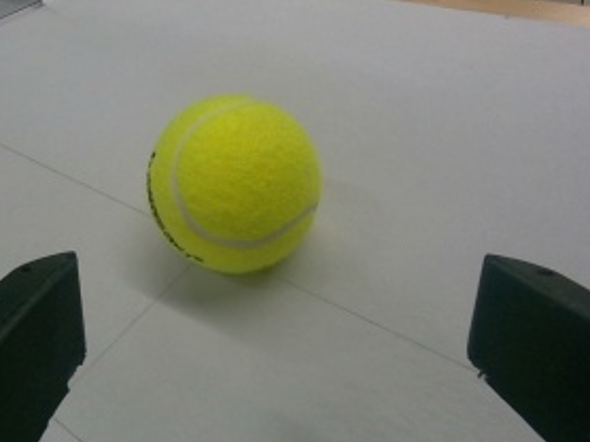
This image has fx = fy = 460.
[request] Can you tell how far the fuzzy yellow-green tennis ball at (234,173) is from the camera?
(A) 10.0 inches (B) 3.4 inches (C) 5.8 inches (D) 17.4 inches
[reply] (C)
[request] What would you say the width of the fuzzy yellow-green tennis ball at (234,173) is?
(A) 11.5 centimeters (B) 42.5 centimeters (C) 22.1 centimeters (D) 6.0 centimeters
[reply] (D)
